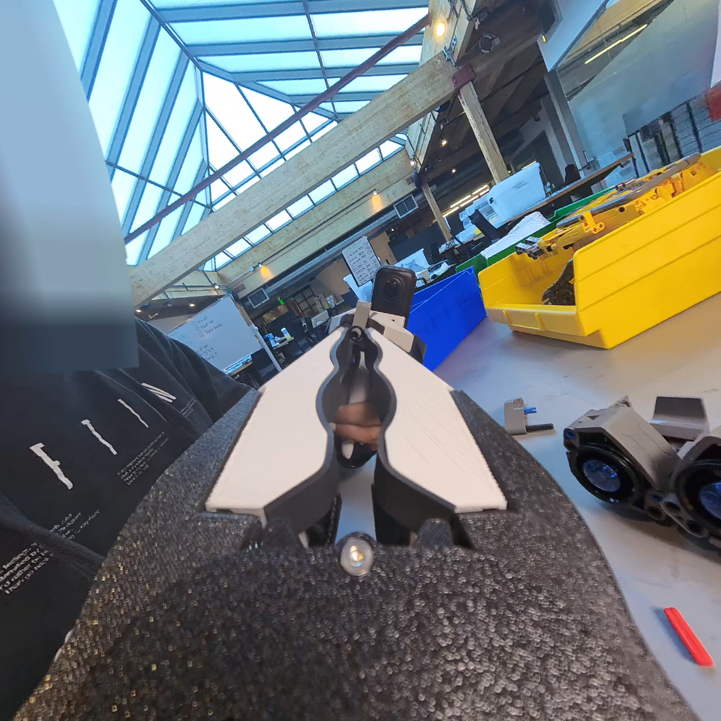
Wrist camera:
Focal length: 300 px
* **foreground pick, the spot at (673, 545) vs the spot at (408, 338):** the spot at (673, 545)
* **the spot at (408, 338) to the spot at (673, 545) dist:** 0.166 m
* **the spot at (109, 90) camera range:** 3.872 m
* **3D distance between the spot at (145, 404) and the spot at (601, 337):** 0.444 m
